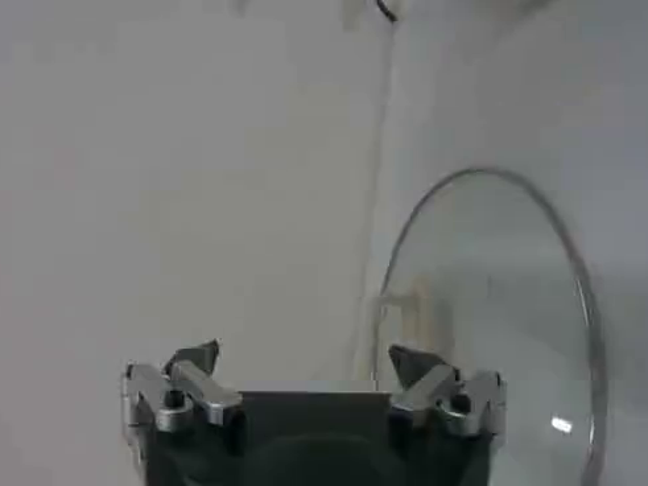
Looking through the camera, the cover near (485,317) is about 12.2 inches away.
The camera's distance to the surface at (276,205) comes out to 21.7 inches.
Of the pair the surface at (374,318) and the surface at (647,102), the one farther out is the surface at (374,318).
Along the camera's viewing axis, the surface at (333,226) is 22.3 inches out.
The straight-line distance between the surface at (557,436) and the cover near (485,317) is 3.4 inches.
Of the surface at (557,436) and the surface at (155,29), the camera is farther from the surface at (155,29).
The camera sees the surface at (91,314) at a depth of 19.9 inches.
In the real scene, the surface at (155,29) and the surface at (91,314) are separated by 14.0 inches, point to point.
